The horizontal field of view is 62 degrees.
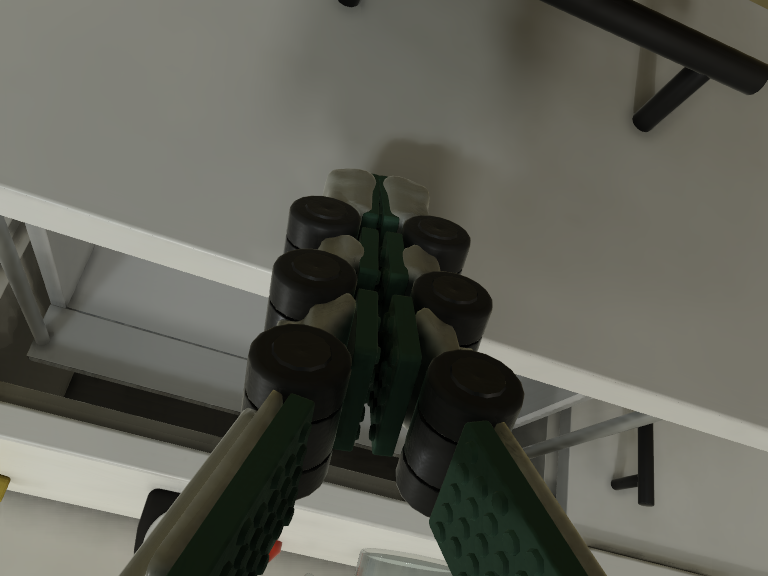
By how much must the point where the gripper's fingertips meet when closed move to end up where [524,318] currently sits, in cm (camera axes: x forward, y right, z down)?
(5.6, 4.8, 2.0)

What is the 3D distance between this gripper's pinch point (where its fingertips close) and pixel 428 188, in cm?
7.0

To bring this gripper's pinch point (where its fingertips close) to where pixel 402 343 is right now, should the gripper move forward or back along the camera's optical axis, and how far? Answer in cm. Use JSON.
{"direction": "back", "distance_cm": 4.9}

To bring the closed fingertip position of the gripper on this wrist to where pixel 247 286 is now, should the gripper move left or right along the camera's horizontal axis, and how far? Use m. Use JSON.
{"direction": "left", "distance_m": 0.038}

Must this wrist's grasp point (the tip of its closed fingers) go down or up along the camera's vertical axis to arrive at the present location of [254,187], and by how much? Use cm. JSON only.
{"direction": "up", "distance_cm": 2.0}

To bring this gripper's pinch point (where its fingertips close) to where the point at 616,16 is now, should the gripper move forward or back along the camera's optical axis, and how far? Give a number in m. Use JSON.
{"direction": "forward", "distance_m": 0.067}

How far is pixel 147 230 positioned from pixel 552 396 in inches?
15.41

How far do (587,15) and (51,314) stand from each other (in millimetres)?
439

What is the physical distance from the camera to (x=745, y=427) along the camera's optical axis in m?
0.222

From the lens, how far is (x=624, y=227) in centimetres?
23.7

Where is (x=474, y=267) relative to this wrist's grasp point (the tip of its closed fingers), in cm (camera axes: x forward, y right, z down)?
(5.8, 3.2, 0.3)

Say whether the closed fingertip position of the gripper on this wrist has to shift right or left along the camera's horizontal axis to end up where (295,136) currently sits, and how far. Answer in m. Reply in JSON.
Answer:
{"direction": "left", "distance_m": 0.025}

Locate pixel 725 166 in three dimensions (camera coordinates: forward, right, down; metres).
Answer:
(0.270, 0.144, -0.051)

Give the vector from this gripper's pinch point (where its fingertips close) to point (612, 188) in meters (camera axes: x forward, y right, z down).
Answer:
(0.093, 0.089, -0.028)

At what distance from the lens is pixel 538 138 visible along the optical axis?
0.240m

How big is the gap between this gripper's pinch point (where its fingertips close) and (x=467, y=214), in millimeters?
74

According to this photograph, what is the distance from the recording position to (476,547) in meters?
0.084

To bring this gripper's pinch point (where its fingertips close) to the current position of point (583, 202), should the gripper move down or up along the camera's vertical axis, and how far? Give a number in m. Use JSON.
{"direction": "up", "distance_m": 0.021}

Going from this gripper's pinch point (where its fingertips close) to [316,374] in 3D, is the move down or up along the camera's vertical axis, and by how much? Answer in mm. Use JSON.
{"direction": "down", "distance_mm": 22}

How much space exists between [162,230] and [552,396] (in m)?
0.389
